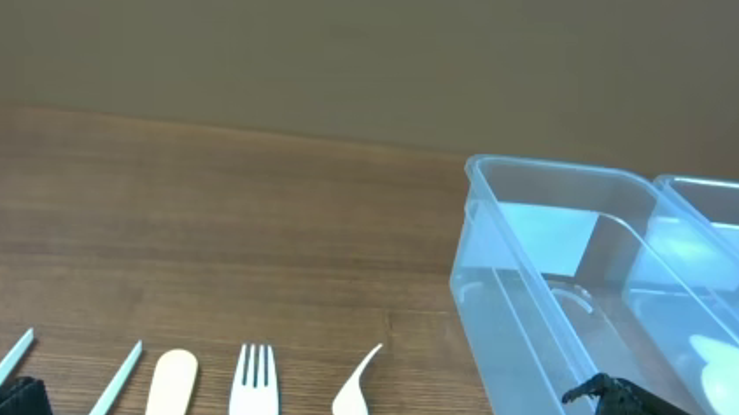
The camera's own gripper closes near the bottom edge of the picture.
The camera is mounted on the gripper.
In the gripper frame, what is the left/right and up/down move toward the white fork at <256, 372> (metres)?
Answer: 0.039 left / 0.155 down
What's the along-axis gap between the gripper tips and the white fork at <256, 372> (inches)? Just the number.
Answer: 7.0
